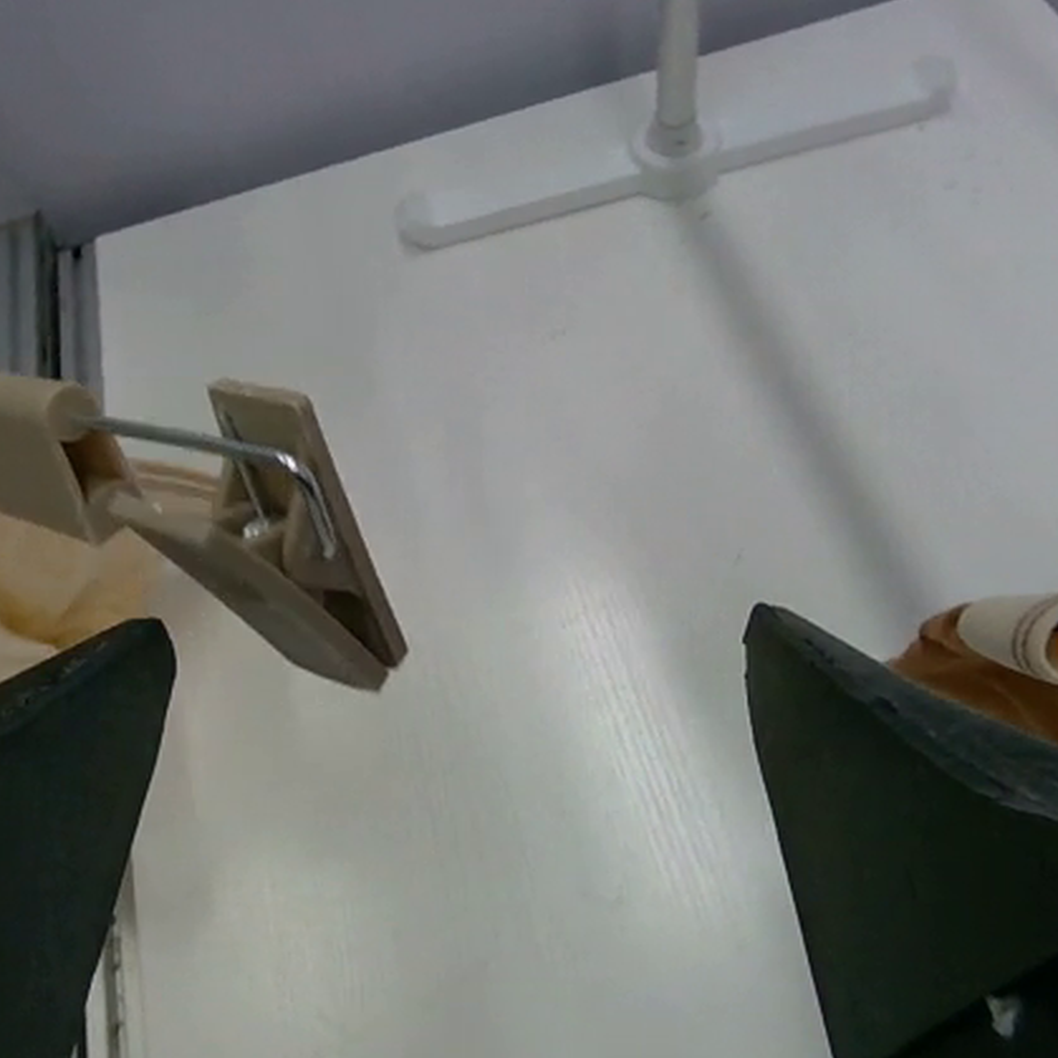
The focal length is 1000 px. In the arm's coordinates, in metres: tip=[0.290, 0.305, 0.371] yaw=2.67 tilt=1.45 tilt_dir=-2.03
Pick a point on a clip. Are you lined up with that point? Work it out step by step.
Clip: pixel (296, 561)
Spot straight below the gripper: (581, 967)
Gap right in the picture ≈ -0.022 m
Gap up in the picture ≈ 0.008 m
Picture right, in the arm's axes = (cos(yaw), sin(yaw)) = (cos(2.67), sin(2.67)) = (-0.891, 0.454)
Picture up, in the arm's axes = (-sin(yaw), cos(yaw)) = (-0.454, -0.891)
Move = gap right * picture right + gap up * picture up = -0.022 * (-0.891, 0.454) + 0.008 * (-0.454, -0.891) = (0.016, -0.017) m
New position = tip + move = (0.290, 0.305) + (0.016, -0.017) = (0.306, 0.288) m
Length of the move = sqrt(0.016^2 + (-0.017)^2) = 0.023 m
Lined up (within 0.02 m)? 0.023 >= 0.02, so no
